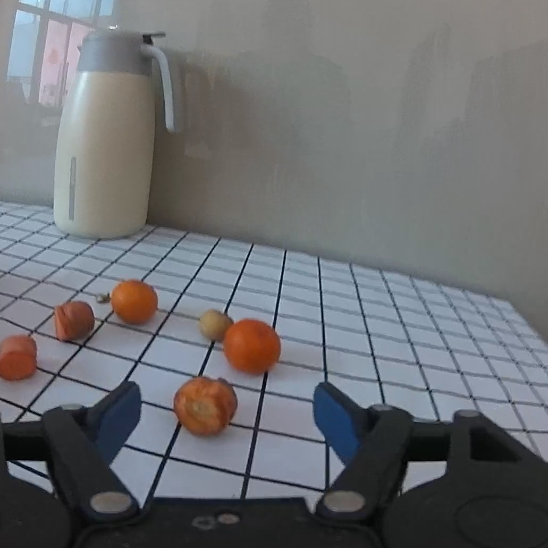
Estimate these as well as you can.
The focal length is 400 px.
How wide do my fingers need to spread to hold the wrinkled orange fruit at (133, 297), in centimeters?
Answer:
4.0 cm.
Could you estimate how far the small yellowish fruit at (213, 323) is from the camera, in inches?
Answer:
12.6 in.
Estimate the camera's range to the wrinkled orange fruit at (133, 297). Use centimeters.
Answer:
32.0 cm.
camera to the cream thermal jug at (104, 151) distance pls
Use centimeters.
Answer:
44.5 cm.
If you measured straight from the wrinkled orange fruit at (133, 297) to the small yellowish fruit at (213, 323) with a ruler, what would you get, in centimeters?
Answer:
6.9 cm.
